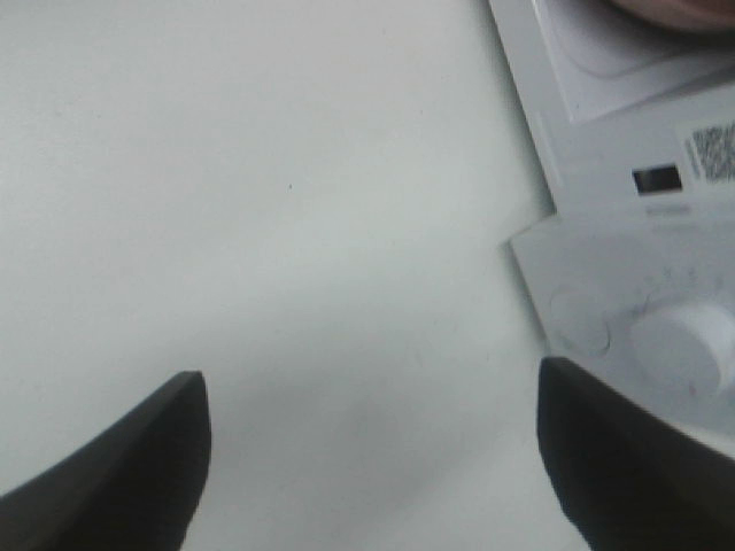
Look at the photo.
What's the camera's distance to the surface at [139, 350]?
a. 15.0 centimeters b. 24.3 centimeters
b. 24.3 centimeters
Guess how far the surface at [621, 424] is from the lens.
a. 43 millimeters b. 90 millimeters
b. 90 millimeters
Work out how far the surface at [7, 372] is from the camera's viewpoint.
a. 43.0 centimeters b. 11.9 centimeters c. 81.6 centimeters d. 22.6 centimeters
d. 22.6 centimeters
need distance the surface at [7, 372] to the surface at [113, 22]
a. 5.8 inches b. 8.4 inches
a. 5.8 inches
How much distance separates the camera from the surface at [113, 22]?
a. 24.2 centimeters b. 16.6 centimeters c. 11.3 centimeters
a. 24.2 centimeters
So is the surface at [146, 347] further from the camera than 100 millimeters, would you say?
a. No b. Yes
b. Yes
